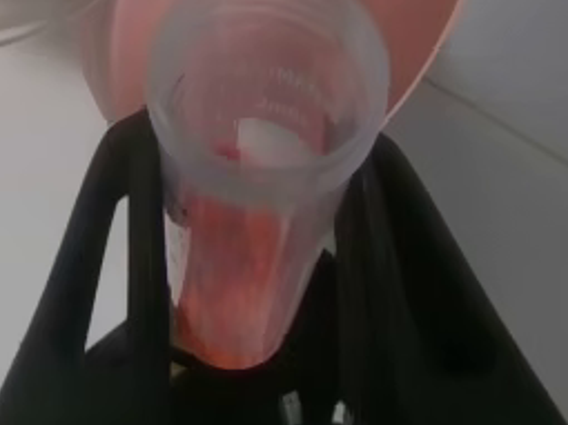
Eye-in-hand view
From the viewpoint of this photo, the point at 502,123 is 16.7 inches away.
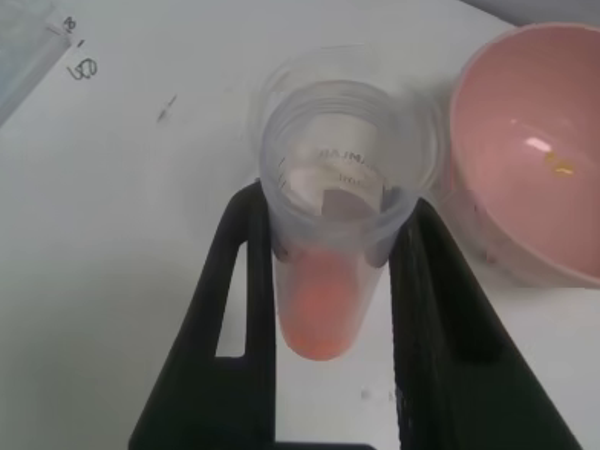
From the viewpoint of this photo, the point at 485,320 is 3.4 inches away.
